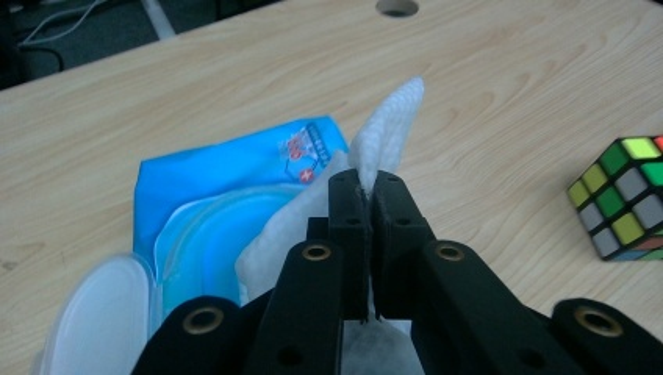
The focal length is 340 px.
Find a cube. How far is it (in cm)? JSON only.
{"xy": [615, 192], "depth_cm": 20.1}
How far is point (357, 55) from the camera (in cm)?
34.1
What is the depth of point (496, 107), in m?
0.295
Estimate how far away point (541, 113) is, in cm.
29.0
